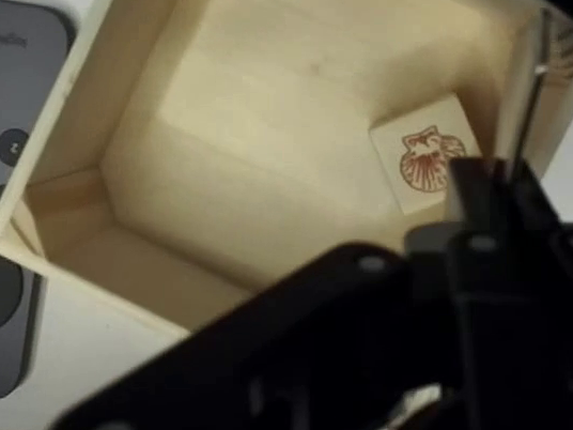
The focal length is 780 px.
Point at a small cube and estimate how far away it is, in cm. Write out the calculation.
Pixel: (424, 152)
Opposite edges: (386, 174), (475, 135)
Apparent size = sqrt((475 - 386)**2 + (174 - 135)**2) = 97 px
Actual size ~ 3.0 cm
Distance = focal length * actual size / apparent size = 780 * 3.0 / 97 = 24.1 cm
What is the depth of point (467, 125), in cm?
24.2
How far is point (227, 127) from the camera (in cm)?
27.2
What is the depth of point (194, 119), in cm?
27.2
